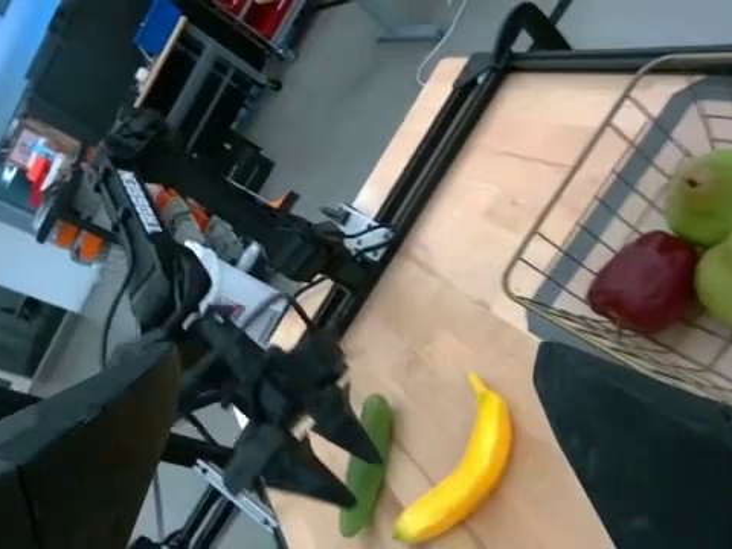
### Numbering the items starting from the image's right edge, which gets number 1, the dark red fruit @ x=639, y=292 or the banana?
The dark red fruit.

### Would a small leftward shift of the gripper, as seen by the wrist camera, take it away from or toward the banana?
Away from.

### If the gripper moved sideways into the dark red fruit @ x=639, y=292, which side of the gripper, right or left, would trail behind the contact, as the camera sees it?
Left.

